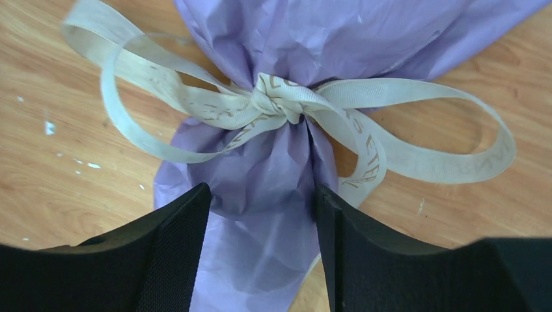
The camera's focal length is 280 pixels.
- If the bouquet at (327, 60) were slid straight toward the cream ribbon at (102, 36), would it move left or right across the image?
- Left
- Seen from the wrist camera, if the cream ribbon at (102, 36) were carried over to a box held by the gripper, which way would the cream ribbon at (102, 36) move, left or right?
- Right
